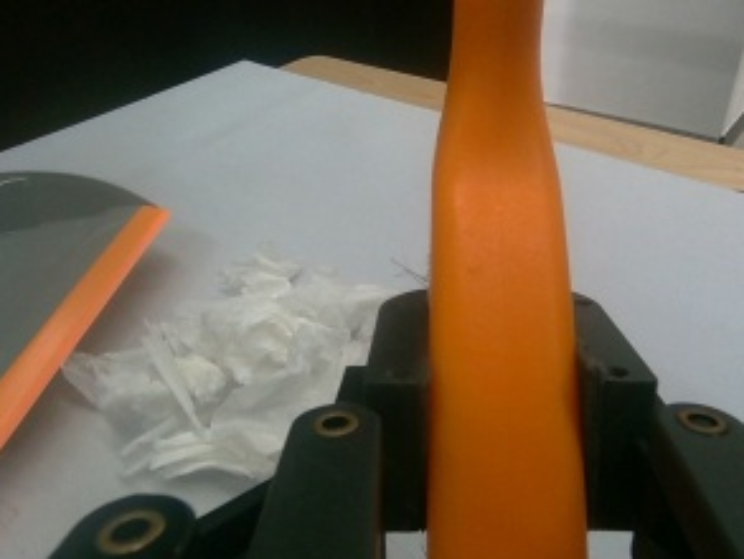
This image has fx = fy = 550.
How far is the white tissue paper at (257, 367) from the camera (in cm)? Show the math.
Actual size: about 13.5 cm
Opposite edges: (127, 440), (391, 293)
Apparent size = sqrt((391 - 127)^2 + (440 - 293)^2) = 302 px
Distance = focal length * actual size / apparent size = 550 * 13.5 / 302 = 24.6 cm
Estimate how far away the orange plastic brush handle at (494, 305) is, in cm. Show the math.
Actual size: about 2.1 cm
Opposite edges: (432, 307), (569, 303)
Apparent size = sqrt((569 - 432)^2 + (307 - 303)^2) = 137 px
Distance = focal length * actual size / apparent size = 550 * 2.1 / 137 = 8.4 cm
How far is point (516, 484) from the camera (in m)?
0.075
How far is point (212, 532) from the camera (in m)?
0.063
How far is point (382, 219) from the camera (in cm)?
36.0
